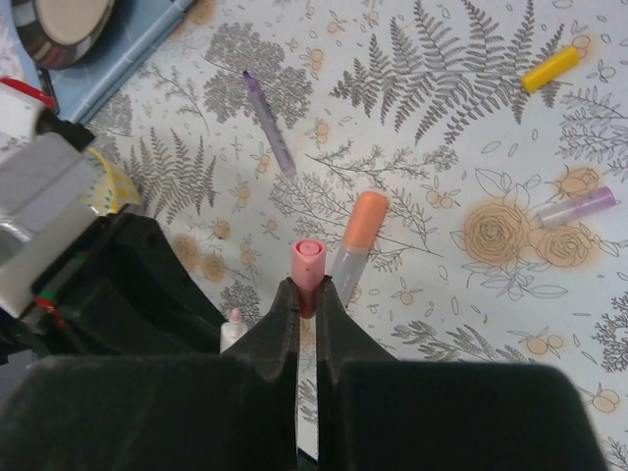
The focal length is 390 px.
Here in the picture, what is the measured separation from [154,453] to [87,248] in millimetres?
181

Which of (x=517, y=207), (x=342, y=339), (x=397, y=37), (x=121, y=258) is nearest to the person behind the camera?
(x=342, y=339)

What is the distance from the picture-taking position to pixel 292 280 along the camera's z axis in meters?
0.143

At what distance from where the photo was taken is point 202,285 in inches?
15.18

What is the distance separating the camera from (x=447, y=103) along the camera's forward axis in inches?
10.51

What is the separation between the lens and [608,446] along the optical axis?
233 millimetres

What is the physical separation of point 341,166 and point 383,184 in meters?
0.038

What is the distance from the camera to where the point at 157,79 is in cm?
40.1

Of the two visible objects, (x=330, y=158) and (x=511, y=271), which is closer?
(x=511, y=271)

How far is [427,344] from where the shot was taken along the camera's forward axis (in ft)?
0.927

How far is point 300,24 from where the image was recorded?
31.8cm

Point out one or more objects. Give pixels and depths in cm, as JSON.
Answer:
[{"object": "purple cap", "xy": [579, 207], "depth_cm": 22.6}, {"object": "floral tablecloth", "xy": [472, 325], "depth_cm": 26.7}, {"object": "orange-capped grey pen", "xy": [354, 241], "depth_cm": 28.4}, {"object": "yellow cap", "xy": [549, 68], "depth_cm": 23.1}, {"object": "thin purple pen", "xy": [269, 135], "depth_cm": 32.6}, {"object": "stubby pink plastic cap", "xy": [308, 257], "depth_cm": 13.3}]

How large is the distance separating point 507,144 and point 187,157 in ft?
0.945

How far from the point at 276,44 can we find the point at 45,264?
257 millimetres

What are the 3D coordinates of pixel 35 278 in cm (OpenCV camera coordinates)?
(-11.9, 1.6, 16.3)

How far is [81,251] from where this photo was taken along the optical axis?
7.03 inches

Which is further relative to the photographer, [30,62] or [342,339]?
[30,62]

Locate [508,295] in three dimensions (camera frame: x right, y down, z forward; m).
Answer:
(0.129, 0.037, 0.255)
